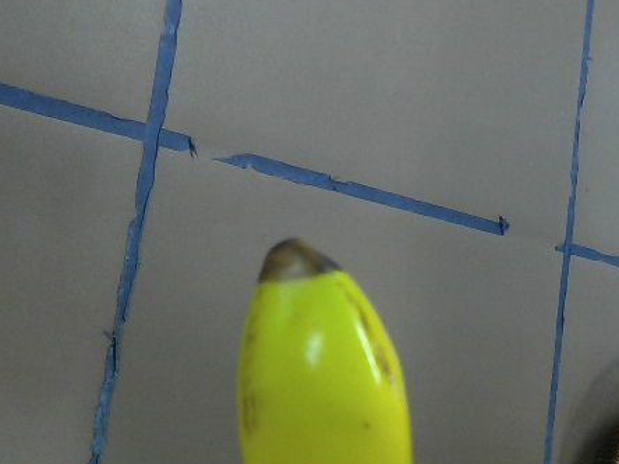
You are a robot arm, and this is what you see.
> The spot at x=74, y=159 and the spot at x=526, y=296: which one is nearer to the camera?
The spot at x=74, y=159, it seems.
> The spot at x=555, y=347 and the spot at x=240, y=280: which one is nearer to the camera?
The spot at x=240, y=280, it seems.
> The spot at x=423, y=103 and the spot at x=3, y=187: which one is nearer to the camera?
The spot at x=3, y=187, it seems.
> Can you tell how far the spot at x=98, y=273 is from the camera? I need it in inches.
Somewhere near 13.1 in.
> What distance is there between the spot at x=555, y=347 and the spot at x=526, y=296? I need it in inches.
I'd say 2.4 in.
> Please estimate how far the spot at x=240, y=280 lies from the spot at x=74, y=159. I need it in inches.
They're about 4.6 in apart.
